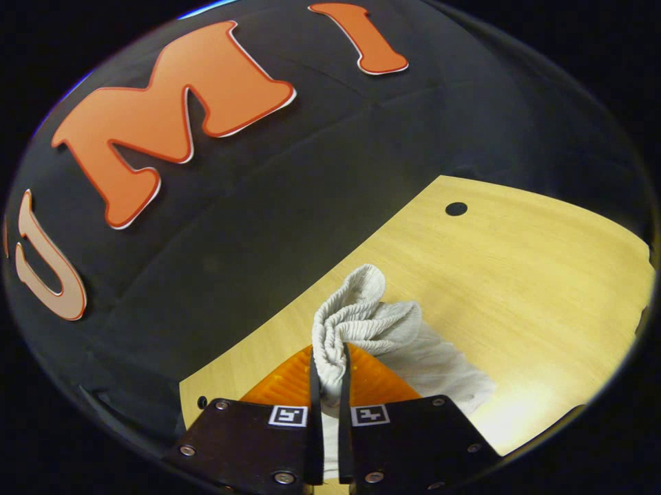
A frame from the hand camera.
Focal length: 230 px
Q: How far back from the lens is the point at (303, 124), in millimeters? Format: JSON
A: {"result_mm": 390}
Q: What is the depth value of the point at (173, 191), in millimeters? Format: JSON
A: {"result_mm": 328}
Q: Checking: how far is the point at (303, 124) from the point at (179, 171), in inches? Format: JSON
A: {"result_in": 10.6}
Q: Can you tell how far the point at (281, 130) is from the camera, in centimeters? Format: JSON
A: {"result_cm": 37.6}
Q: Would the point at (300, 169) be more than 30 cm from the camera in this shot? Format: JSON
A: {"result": true}
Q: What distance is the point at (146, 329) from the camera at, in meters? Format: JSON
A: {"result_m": 0.388}
